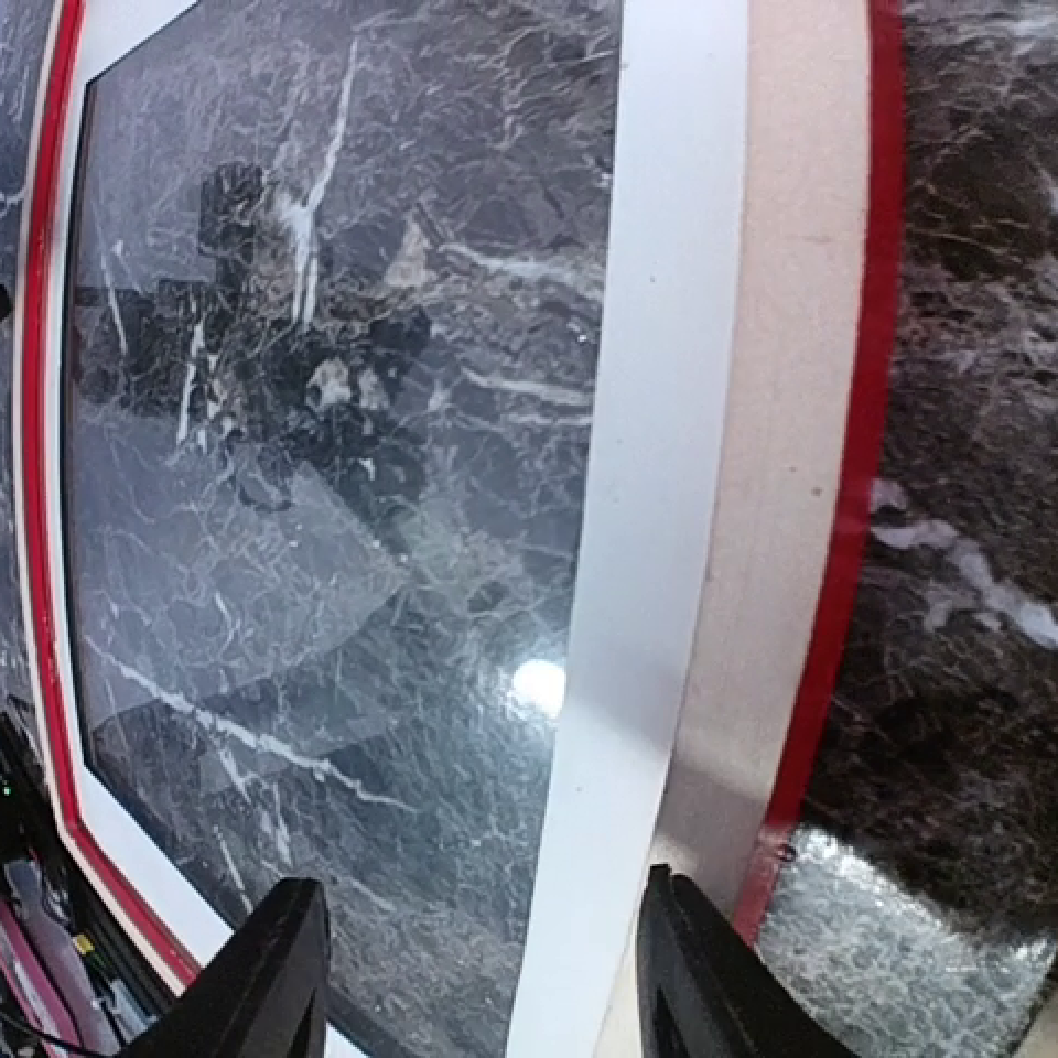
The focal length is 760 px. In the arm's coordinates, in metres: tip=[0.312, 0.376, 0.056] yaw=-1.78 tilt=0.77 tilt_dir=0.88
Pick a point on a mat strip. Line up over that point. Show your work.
Mat strip: at (666, 552)
Spot straight below the gripper: (624, 816)
Gap right in the picture ≈ 0.006 m
Gap up in the picture ≈ 0.046 m
Picture right, in the arm's axes = (cos(yaw), sin(yaw)) = (cos(-1.78), sin(-1.78)) = (-0.208, -0.978)
Picture up, in the arm's axes = (-sin(yaw), cos(yaw)) = (0.978, -0.208)
Move = gap right × picture right + gap up × picture up = 0.006 × (-0.208, -0.978) + 0.046 × (0.978, -0.208) = (0.044, -0.015) m
New position = tip + move = (0.312, 0.376) + (0.044, -0.015) = (0.356, 0.361) m
Distance to move = √(0.044² + (-0.015)²) = 0.046 m
Lined up already (within 0.02 m)? 0.046 ≥ 0.02, so no
